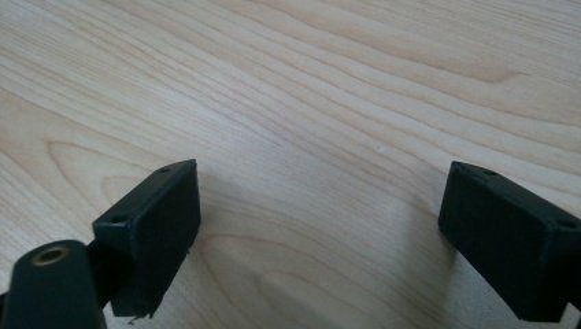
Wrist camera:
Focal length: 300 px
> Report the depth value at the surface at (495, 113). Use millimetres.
122
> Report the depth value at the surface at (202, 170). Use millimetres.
111
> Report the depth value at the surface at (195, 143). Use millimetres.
116
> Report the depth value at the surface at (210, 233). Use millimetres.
100
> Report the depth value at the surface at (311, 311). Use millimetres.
89
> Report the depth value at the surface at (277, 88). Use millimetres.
129
